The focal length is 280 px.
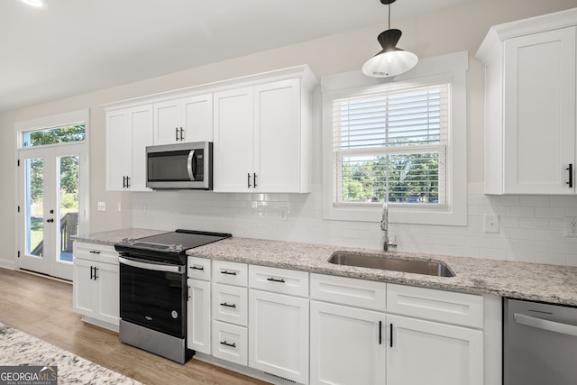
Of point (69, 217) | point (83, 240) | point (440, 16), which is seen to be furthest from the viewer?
point (69, 217)

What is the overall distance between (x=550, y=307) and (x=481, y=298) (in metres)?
0.27

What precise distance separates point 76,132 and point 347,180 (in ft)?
13.5

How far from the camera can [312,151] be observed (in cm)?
255

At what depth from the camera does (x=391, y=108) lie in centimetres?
231

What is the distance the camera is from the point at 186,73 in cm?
322

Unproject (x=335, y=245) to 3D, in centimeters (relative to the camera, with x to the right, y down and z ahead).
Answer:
(42, 47, 245)

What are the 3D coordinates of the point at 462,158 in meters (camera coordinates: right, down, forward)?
(1.31, -0.26, 2.08)

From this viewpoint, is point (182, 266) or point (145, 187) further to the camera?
point (145, 187)

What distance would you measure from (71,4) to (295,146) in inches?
77.5

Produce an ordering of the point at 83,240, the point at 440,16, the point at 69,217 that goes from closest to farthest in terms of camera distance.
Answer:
the point at 440,16 → the point at 83,240 → the point at 69,217

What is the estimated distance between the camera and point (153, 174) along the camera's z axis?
277 cm

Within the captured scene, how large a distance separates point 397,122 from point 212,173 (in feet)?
5.56

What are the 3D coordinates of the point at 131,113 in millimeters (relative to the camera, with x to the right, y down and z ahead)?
(-1706, -861, 2988)

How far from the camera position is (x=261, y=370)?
2.00 meters

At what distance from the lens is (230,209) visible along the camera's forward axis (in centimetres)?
290

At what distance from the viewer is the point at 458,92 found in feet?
6.84

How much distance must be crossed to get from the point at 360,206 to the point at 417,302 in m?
0.98

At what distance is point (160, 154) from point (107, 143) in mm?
915

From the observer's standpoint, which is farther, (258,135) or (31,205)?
(31,205)

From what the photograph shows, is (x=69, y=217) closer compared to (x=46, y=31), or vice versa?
(x=46, y=31)

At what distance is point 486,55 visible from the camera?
193 centimetres

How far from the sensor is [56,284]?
410 cm
